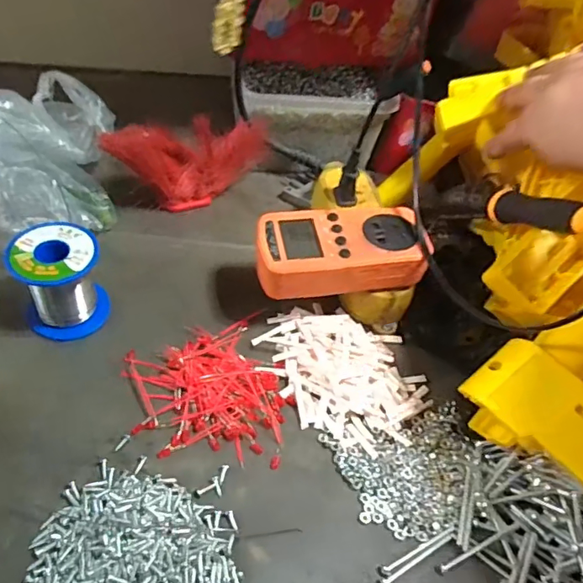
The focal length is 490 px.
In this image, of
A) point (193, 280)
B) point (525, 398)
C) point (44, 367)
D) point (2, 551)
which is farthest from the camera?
point (193, 280)

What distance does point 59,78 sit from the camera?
0.496m

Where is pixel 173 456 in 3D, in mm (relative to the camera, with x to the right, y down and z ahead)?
(-80, 112, 313)

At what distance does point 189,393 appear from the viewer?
0.341 metres

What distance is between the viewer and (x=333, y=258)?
1.240 ft

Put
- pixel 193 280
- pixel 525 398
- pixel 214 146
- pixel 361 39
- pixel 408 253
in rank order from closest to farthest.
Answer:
pixel 525 398 → pixel 408 253 → pixel 193 280 → pixel 214 146 → pixel 361 39

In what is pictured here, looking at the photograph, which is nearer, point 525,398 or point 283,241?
point 525,398

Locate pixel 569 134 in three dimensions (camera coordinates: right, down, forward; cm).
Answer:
(16.4, -9.0, 34.5)

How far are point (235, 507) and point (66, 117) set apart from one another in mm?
414

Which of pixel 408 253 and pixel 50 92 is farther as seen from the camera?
pixel 50 92

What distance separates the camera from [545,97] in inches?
14.99

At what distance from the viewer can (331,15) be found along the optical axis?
55.1 cm

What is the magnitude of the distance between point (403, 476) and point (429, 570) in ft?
0.198

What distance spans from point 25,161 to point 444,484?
1.382 feet

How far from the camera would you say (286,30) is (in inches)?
21.61

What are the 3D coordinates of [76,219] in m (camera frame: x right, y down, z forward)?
(-0.191, -0.061, 0.427)

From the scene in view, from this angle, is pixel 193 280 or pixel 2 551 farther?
pixel 193 280

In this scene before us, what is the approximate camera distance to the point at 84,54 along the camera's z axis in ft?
2.144

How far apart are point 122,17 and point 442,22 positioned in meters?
0.376

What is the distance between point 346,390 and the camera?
14.26 inches

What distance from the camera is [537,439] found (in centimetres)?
30.4

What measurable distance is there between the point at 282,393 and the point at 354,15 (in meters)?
0.404

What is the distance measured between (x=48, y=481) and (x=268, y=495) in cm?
14.3
